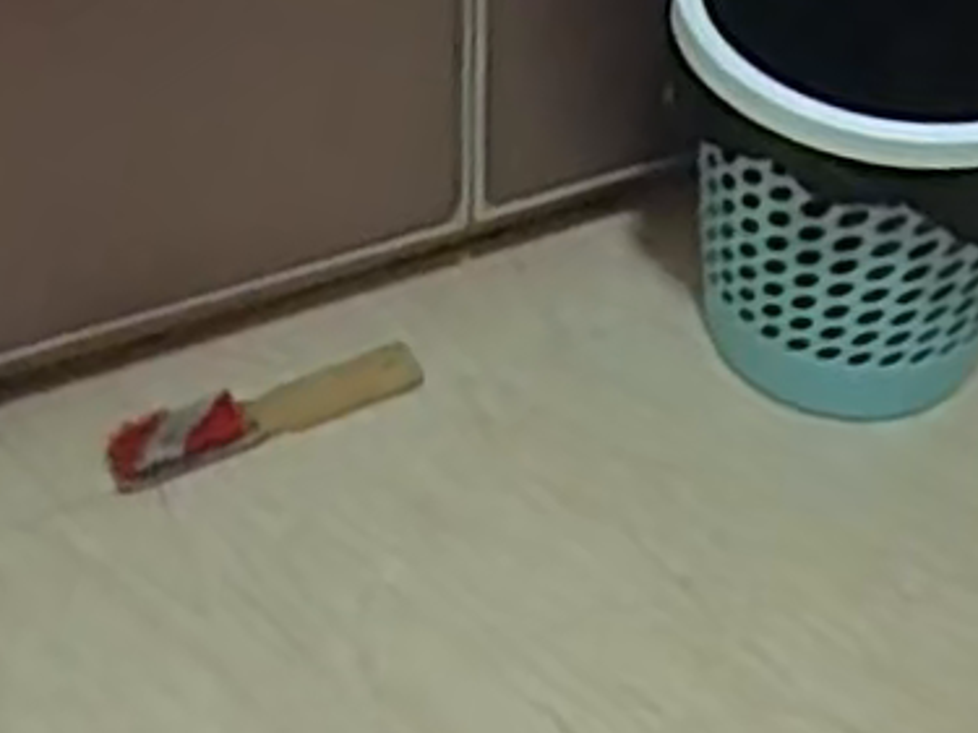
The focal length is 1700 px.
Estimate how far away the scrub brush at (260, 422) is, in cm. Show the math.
Edges: (106, 466), (414, 356)
Actual size parallel to the image plane ≈ 21.9 cm
Size in the image = √((414 - 106)² + (466 - 356)²) = 327 px
Distance from the camera = focal length × actual size / size in the image = 1700 × 21.9 / 327 = 113.9 cm
